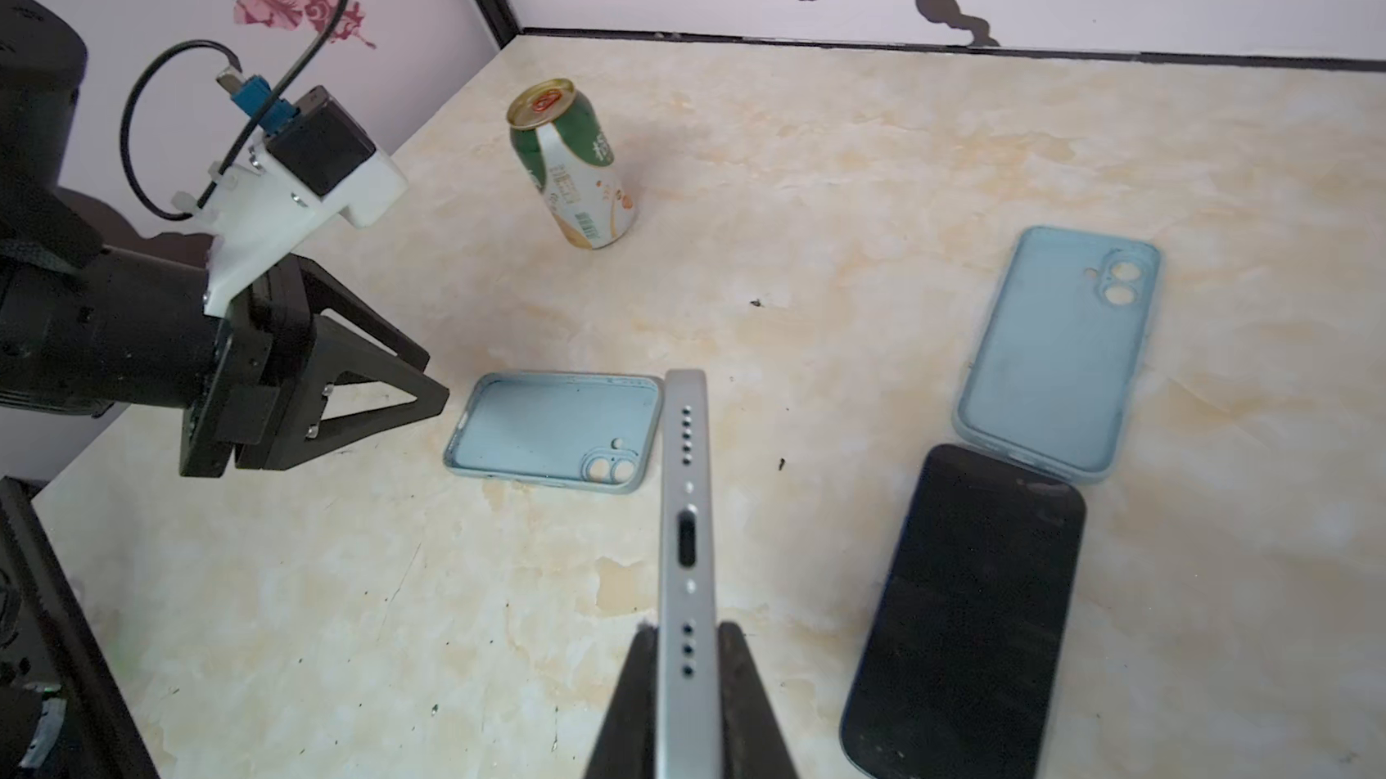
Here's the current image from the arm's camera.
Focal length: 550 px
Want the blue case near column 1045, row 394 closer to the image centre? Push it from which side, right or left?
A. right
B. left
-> A.
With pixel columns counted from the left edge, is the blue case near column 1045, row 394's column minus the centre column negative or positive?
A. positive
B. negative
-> A.
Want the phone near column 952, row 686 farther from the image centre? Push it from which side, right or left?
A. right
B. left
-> B.
